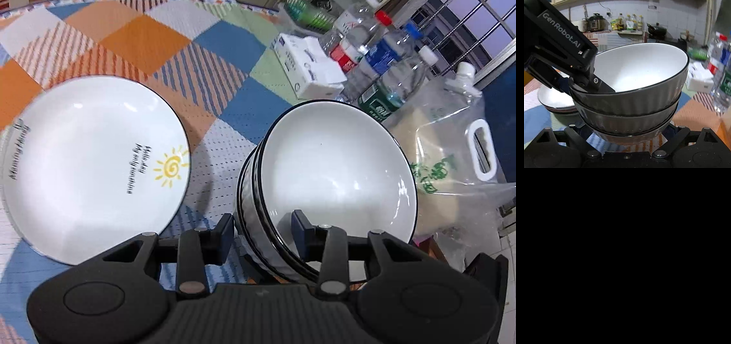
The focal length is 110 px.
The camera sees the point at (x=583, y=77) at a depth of 9.4 cm.
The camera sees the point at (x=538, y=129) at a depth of 19.4 cm.
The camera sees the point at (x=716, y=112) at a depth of 24.7 cm.
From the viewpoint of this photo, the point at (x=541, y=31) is 4.9 cm away.
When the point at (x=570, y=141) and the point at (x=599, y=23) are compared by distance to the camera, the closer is the point at (x=570, y=141).
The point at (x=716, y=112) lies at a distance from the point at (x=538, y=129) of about 47.7 cm.
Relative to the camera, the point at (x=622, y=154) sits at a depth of 5.4 cm.
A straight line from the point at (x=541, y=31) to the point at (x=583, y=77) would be 5.5 cm long.
